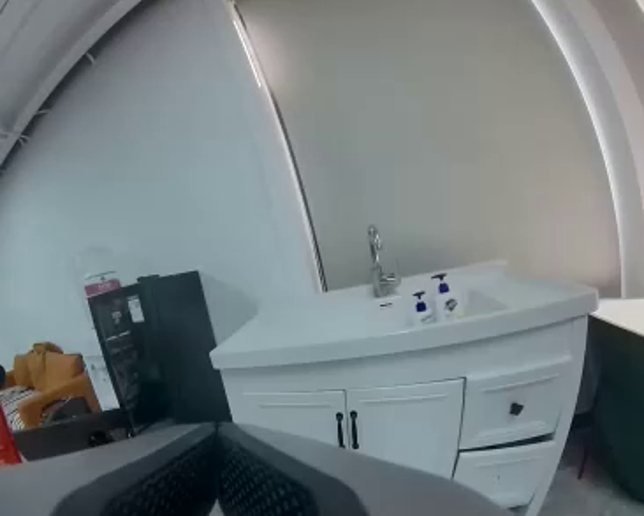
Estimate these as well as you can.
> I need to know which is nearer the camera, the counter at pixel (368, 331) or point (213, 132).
the counter at pixel (368, 331)
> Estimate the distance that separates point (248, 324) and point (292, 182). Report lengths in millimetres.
649 millimetres
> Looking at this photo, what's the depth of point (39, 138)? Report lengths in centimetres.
129.7 centimetres
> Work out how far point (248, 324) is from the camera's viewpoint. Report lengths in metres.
0.929 metres
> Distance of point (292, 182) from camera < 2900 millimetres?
yes
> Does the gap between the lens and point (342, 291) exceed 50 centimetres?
yes
